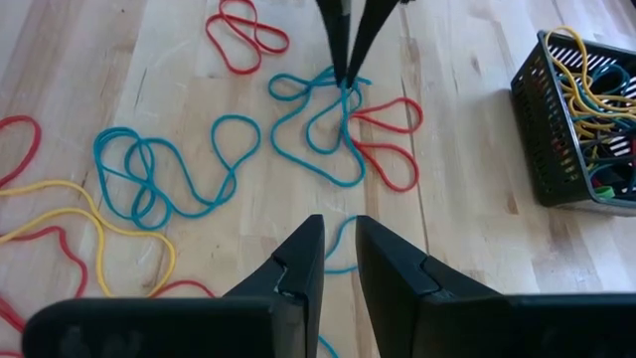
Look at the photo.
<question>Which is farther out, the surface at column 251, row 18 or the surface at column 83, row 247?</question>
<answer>the surface at column 251, row 18</answer>
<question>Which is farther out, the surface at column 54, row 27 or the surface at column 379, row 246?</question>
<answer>the surface at column 54, row 27</answer>
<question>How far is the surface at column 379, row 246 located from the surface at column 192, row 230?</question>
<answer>0.153 m</answer>
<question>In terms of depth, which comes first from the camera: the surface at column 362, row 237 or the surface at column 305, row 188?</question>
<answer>the surface at column 362, row 237</answer>
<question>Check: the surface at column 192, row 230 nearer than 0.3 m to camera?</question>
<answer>yes</answer>
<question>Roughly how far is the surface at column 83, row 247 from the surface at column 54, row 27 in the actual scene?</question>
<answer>0.170 m</answer>
